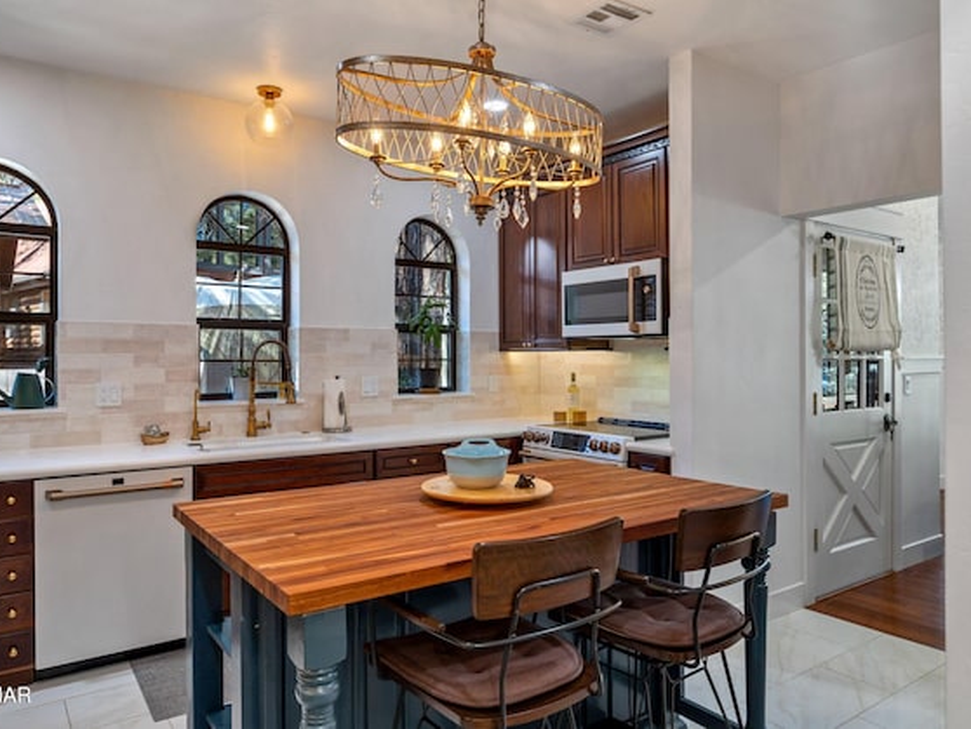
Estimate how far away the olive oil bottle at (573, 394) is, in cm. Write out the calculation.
Opposite edges: (574, 371), (573, 423)
Actual span ~ 34.8 cm
Span in pixels = sqrt((574 - 573)**2 + (423 - 371)**2) = 52 px
Focal length ~ 690 px
Depth = focal length * actual span / span in pixels = 690 * 34.8 / 52 = 461.8 cm
